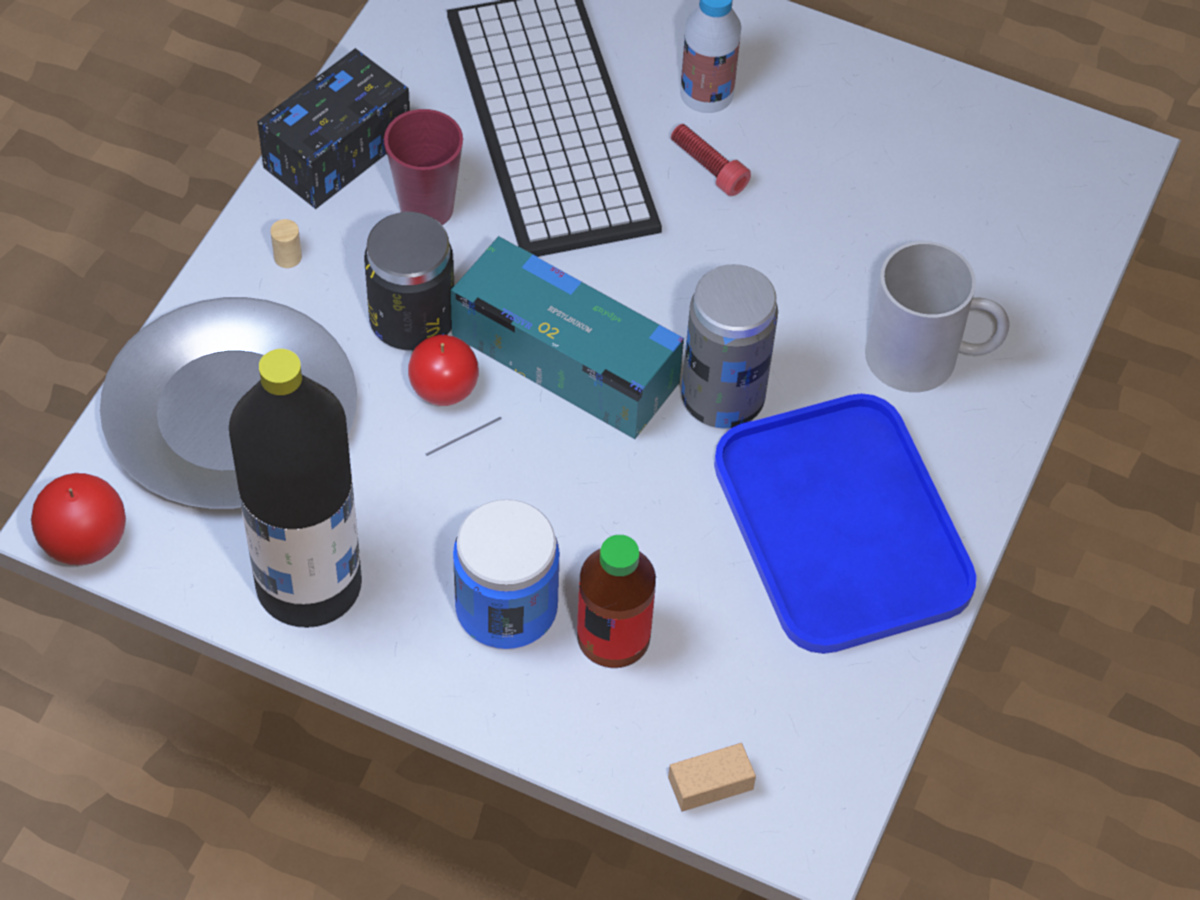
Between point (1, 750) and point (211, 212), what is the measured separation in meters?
0.76

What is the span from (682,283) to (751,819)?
1.717 ft

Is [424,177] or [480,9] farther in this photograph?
[480,9]

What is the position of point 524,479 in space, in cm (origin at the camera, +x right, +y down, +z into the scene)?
(-6.4, 2.5, 213.4)

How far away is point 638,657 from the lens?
2039 mm

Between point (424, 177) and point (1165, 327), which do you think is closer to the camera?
point (424, 177)

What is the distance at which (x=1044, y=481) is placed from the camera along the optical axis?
2962 millimetres

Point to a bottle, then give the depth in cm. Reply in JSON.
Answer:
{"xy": [710, 56], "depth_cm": 229.5}

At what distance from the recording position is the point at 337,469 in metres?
1.89

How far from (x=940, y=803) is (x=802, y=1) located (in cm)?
117.5

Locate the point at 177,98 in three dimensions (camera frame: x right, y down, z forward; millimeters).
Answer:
(-544, -453, 3241)

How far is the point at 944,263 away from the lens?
84.96 inches

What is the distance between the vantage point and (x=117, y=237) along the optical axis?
3.12 metres

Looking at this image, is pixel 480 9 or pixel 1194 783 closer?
pixel 480 9

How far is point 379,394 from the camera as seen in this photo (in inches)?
85.71

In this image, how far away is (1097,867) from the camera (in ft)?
8.85

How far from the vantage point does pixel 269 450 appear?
1.85 metres

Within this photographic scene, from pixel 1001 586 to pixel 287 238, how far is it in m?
1.05

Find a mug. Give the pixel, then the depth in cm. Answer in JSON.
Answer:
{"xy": [925, 339], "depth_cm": 212.8}
